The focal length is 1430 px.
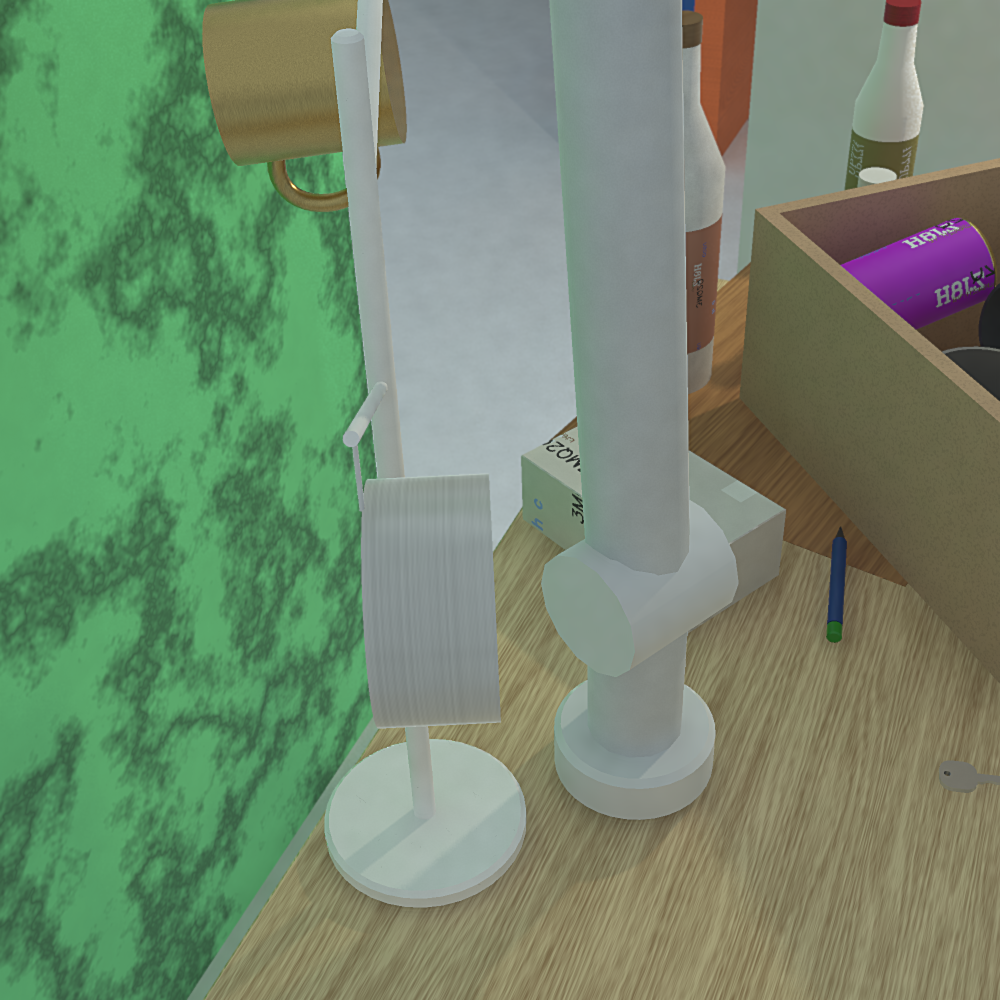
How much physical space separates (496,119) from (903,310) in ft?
7.861

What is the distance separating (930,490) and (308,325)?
716mm

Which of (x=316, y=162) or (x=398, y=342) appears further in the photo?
(x=398, y=342)

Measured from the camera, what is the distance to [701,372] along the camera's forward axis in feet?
3.867

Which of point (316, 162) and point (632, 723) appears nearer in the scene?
point (632, 723)

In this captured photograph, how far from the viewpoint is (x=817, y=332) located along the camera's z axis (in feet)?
3.369

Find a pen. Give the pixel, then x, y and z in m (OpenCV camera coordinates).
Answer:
(836, 588), at (0.229, 0.060, 0.974)

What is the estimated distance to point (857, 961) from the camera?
75.8 cm

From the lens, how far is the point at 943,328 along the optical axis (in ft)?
3.917

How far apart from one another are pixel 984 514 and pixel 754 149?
31.01 inches

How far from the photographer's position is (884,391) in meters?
0.960

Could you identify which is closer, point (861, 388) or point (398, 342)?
point (861, 388)

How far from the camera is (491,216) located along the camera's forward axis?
9.565ft

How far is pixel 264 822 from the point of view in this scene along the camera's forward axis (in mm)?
1599

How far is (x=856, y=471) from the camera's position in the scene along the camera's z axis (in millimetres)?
1022

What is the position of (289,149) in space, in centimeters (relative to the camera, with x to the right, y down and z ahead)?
(-10.8, -17.9, 73.3)

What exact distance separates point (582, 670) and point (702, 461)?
18.1 cm

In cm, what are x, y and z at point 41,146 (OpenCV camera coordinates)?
(-32.6, -25.1, 101.7)
